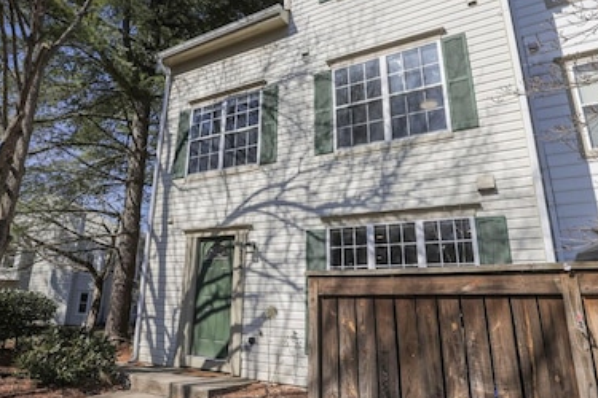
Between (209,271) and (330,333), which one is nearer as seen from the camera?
(330,333)

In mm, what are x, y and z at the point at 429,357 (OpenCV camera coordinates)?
(859, 1040, 3132)

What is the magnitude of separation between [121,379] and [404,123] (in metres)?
6.39

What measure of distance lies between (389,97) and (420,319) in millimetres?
5147

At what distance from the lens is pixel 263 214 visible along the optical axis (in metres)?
8.29

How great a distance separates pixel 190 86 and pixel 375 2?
4.69 m

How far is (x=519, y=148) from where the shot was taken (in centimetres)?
637

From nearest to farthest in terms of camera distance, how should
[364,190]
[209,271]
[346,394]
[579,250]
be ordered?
[346,394], [579,250], [364,190], [209,271]

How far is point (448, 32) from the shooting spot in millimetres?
7201

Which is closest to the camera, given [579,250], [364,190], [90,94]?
[579,250]

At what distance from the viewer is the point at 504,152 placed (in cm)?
647

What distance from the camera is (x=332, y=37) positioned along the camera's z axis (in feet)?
27.4

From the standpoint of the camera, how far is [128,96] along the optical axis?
36.5 ft

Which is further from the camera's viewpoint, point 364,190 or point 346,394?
point 364,190

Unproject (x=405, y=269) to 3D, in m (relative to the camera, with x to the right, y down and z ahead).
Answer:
(0.76, 0.50, 3.32)

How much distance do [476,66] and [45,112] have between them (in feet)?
34.9

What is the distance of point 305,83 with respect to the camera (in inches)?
333

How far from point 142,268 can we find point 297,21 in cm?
637

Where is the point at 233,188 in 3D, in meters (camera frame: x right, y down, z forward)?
(-1.36, -0.24, 8.78)

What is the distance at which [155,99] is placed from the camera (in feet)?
38.5

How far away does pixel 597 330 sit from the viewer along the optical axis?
274 cm

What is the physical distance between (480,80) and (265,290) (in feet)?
16.5

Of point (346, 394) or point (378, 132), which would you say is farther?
point (378, 132)
